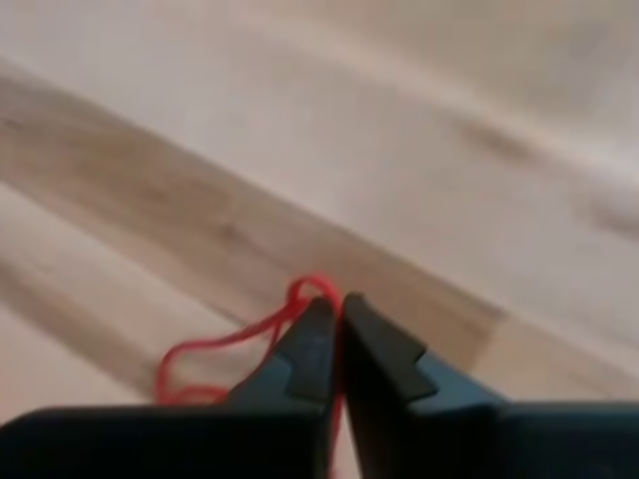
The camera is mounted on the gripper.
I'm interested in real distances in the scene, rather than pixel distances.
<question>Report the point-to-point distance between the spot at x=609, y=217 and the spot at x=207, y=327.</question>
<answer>12.3 cm</answer>
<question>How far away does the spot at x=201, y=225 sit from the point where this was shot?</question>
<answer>14.2 cm</answer>
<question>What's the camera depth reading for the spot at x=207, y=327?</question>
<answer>14.4 cm</answer>
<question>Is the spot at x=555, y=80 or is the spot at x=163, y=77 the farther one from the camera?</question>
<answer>the spot at x=163, y=77</answer>
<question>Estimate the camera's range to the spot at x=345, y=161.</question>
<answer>13.0 cm</answer>
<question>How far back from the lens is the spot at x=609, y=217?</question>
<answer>11.6 cm</answer>
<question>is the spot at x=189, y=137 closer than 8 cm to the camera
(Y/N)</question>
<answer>N</answer>
